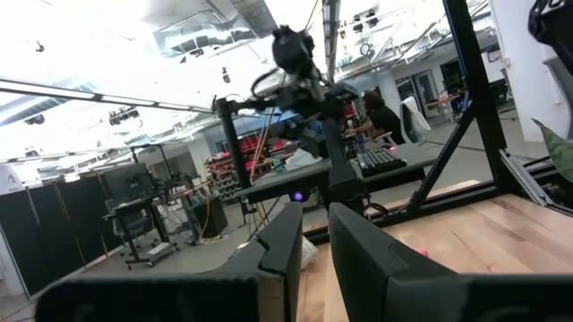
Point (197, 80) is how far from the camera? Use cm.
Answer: 457.0 centimeters.
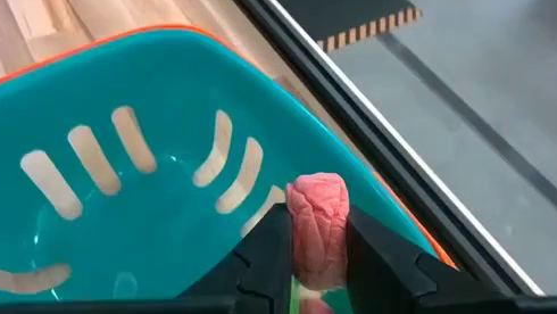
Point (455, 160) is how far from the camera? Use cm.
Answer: 139.5 centimeters.
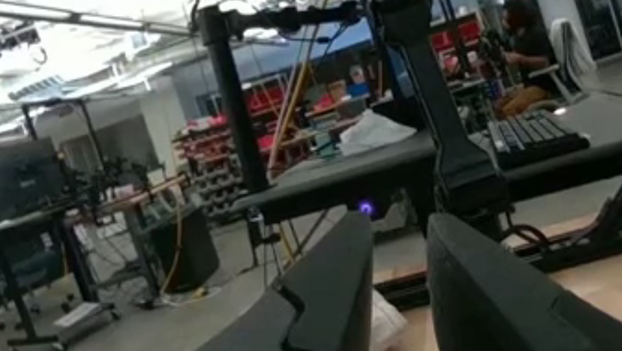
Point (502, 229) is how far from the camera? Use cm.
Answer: 77.9 centimeters.
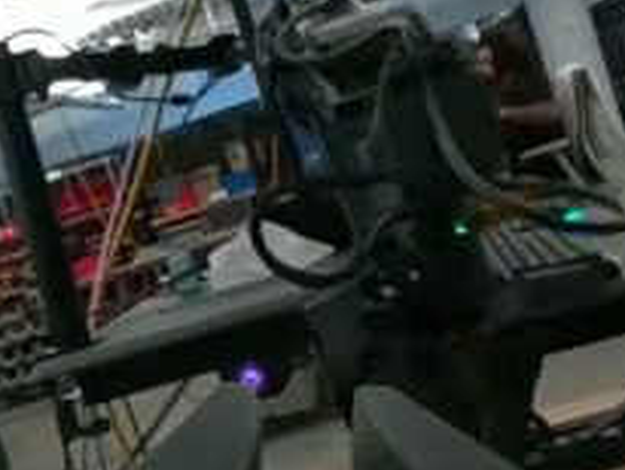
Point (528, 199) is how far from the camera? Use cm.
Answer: 50.8 centimeters.
